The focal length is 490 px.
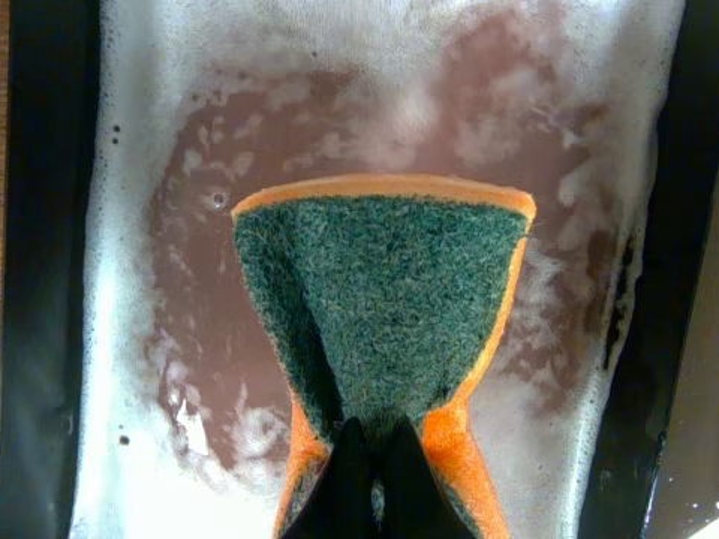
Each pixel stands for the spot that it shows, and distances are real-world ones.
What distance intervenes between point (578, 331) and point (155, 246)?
0.141m

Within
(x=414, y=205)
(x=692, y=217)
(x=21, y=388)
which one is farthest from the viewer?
(x=21, y=388)

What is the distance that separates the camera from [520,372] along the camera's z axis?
15.6 cm

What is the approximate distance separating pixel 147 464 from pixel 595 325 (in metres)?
0.158

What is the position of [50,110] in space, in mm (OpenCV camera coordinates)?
(-95, -49, 154)

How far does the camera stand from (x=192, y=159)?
0.160 m

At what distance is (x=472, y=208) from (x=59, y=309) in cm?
14.0

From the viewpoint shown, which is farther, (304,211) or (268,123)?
(268,123)

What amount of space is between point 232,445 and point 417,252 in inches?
4.45

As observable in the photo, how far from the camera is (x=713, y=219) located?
0.520 feet

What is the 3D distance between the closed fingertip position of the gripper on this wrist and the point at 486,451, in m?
0.080

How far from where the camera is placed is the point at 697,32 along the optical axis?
0.137 m

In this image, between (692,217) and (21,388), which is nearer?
(692,217)

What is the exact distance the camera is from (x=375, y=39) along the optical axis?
0.152m

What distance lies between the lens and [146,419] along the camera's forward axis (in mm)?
169

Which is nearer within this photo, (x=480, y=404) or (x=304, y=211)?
(x=304, y=211)

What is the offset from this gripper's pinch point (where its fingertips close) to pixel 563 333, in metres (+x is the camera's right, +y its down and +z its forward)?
(0.062, -0.014, 0.058)

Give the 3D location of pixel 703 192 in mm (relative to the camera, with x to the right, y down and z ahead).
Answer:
(102, -23, 138)

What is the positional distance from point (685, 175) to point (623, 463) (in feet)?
0.300

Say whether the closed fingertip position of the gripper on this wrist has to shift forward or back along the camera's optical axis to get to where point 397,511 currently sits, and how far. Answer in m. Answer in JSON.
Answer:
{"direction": "back", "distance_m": 0.034}

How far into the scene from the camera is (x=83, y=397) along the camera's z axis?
0.169 metres

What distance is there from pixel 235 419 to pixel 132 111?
107 millimetres

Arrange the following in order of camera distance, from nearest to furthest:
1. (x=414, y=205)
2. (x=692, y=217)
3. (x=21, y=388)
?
(x=414, y=205) → (x=692, y=217) → (x=21, y=388)

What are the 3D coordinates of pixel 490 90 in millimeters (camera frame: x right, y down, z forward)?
(41, -56, 150)

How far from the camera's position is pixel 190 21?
15.7 cm

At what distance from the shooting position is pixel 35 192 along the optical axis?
0.155 metres

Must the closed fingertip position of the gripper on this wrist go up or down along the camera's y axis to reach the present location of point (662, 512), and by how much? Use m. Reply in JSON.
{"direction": "down", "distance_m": 0.055}
